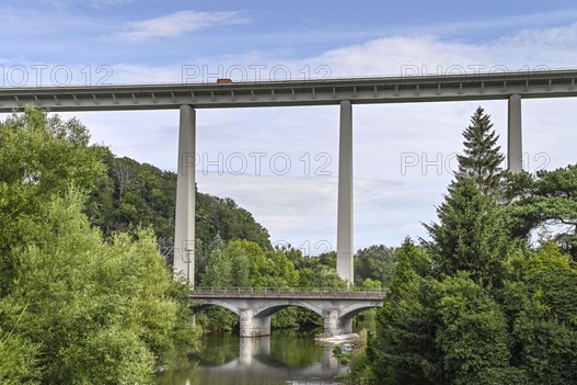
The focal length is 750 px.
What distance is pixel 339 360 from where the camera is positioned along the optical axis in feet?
172

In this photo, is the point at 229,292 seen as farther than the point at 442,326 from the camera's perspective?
Yes

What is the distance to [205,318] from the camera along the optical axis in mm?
72854

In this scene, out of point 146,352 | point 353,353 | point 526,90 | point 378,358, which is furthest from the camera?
point 526,90

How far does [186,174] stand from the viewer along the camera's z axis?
218 ft

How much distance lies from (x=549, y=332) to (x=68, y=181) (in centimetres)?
1417

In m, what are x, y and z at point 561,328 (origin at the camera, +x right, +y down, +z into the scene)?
(7.85, 3.91, 21.63)

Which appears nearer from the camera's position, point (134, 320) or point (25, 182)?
point (25, 182)

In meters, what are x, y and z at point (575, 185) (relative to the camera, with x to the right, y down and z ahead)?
(12.36, -0.28, 32.37)

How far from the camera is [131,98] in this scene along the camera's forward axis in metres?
65.8

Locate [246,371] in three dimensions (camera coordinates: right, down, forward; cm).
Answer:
(-259, 1111, 4676)

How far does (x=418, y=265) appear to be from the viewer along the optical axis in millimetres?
25991

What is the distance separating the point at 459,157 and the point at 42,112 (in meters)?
32.4

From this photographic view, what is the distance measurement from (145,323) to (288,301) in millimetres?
33706

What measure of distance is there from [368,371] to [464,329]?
7926 millimetres

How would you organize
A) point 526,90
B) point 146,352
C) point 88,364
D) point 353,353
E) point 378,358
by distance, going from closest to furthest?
point 88,364, point 146,352, point 378,358, point 353,353, point 526,90

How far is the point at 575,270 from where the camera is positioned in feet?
82.5

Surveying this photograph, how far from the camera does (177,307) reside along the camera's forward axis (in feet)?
142

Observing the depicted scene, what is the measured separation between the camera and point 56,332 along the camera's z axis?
17.9m

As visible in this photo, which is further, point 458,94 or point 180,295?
point 458,94

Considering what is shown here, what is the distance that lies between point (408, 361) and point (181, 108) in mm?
45880

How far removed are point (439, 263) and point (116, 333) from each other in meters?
11.4

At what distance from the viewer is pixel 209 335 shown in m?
71.2
